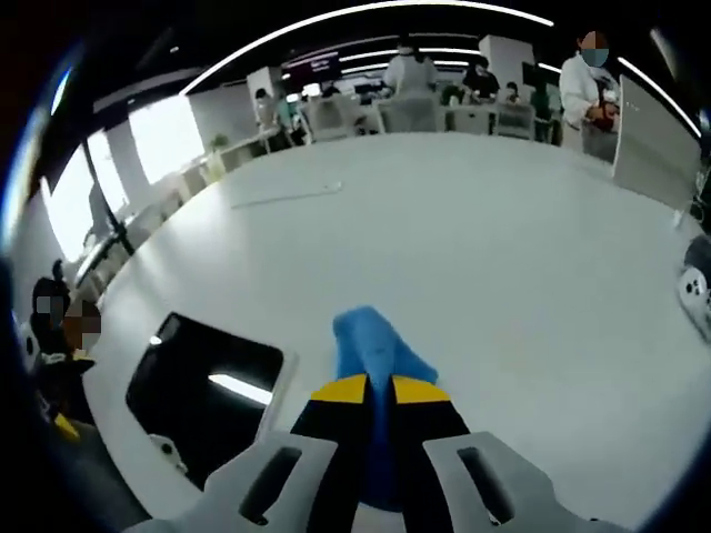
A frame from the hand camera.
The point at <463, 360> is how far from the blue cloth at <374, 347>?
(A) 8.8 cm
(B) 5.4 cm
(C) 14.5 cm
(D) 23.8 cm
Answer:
(A)
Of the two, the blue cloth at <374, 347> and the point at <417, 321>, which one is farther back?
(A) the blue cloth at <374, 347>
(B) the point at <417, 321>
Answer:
(B)
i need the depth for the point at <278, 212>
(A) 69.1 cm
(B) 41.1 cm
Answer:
(B)
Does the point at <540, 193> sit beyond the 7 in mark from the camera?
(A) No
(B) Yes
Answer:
(B)
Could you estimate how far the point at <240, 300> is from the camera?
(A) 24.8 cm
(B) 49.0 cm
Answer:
(A)
